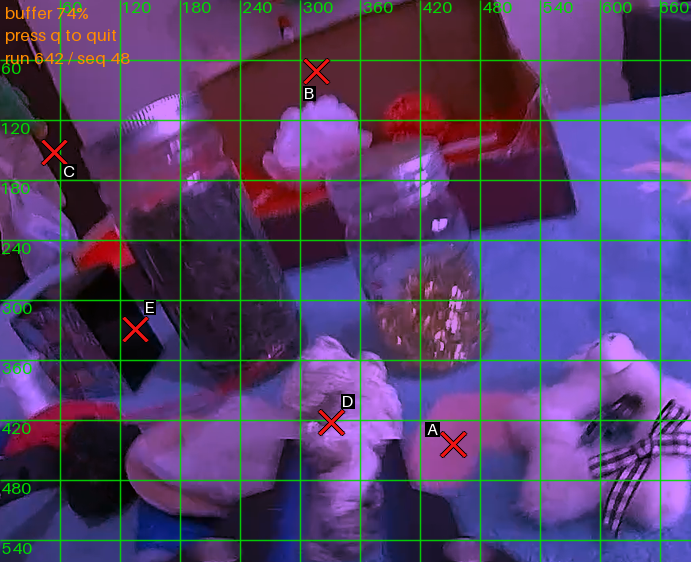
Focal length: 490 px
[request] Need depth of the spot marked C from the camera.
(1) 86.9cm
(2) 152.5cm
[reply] 2
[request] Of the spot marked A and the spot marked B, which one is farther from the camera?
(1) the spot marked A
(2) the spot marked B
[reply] 2
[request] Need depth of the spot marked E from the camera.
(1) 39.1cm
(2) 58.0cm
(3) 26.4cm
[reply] 3
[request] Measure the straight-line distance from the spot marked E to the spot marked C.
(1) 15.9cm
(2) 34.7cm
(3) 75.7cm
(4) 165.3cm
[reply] 4
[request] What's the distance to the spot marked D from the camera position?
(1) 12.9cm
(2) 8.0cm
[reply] 1
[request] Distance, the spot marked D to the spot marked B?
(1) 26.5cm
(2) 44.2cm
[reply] 2
